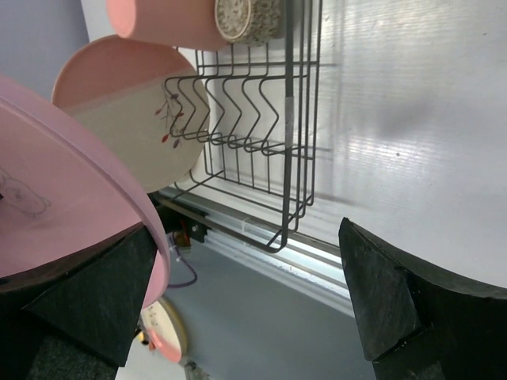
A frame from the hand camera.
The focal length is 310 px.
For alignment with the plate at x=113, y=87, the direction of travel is left.
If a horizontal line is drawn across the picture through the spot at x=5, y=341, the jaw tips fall above it.
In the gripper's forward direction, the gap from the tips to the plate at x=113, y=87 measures 259 millimeters.
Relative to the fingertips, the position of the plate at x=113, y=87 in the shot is higher.
